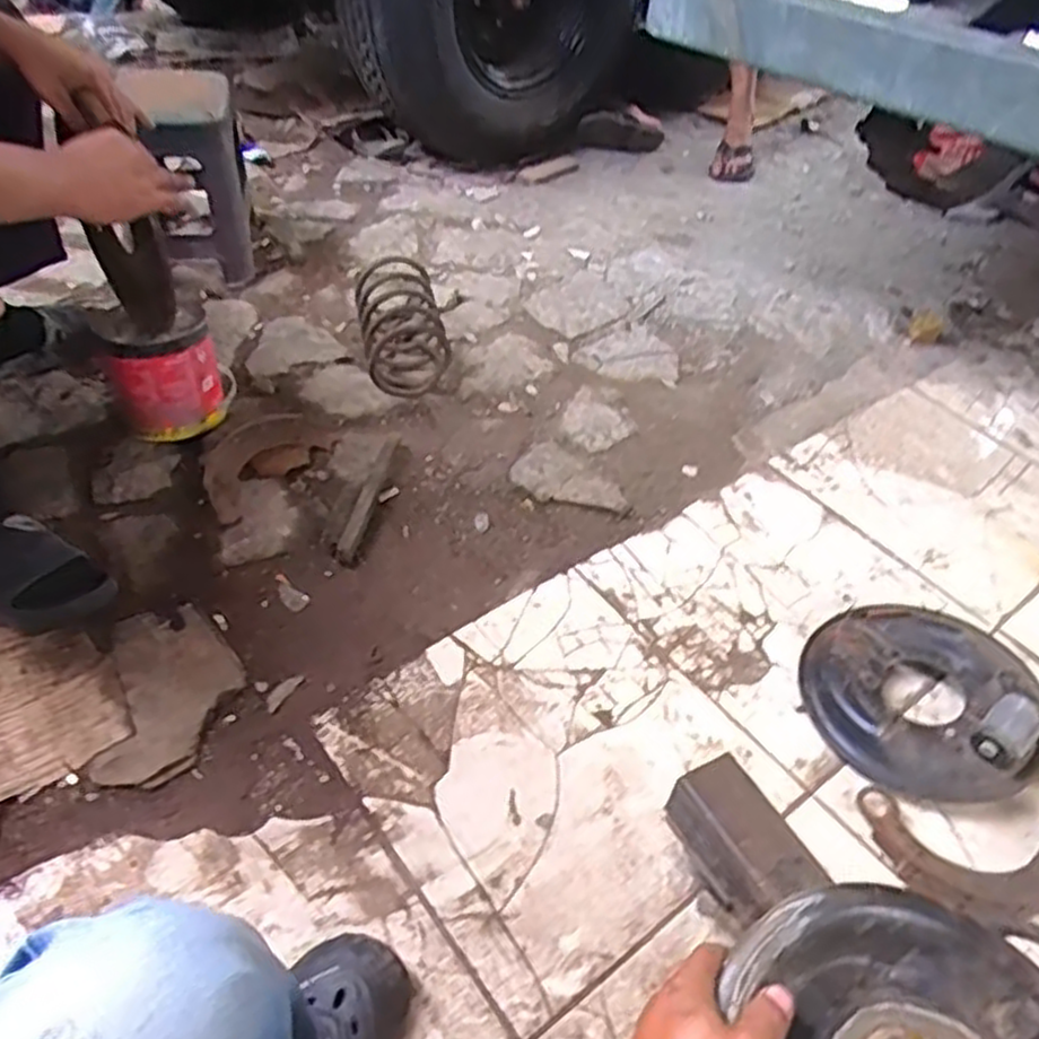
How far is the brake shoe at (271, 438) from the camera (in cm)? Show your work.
Edges: (217, 519), (330, 429)
Actual size across the line of sight ≈ 20.7 cm
Apparent size = √((330 − 217)² + (519 − 429)²) = 144 px
Focal length ≈ 820 px
Distance = focal length × actual size ÷ apparent size = 820 × 20.7 ÷ 144 = 117.9 cm
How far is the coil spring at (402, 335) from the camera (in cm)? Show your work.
Edges: (389, 256), (417, 398)
Actual size across the line of sight ≈ 25.8 cm
Apparent size = √((417 − 389)² + (398 − 256)²) = 145 px
Distance = focal length × actual size ÷ apparent size = 820 × 25.8 ÷ 145 = 145.9 cm
